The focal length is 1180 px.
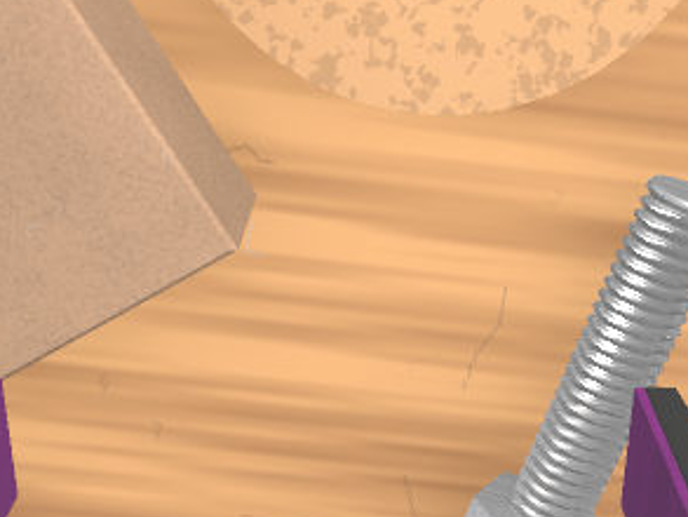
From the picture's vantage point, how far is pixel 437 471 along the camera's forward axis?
0.754 ft

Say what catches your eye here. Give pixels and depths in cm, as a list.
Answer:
- bolt (585, 428): 20.4 cm

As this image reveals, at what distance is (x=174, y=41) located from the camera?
20.1cm

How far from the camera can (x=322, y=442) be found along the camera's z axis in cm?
22.9

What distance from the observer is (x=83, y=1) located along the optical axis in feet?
0.581

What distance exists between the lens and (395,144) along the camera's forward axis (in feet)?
0.676

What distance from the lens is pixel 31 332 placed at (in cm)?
19.1

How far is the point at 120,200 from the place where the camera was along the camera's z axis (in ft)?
0.598

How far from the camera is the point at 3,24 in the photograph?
0.568 feet

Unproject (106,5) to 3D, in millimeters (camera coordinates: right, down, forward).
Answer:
(-36, -38, 186)
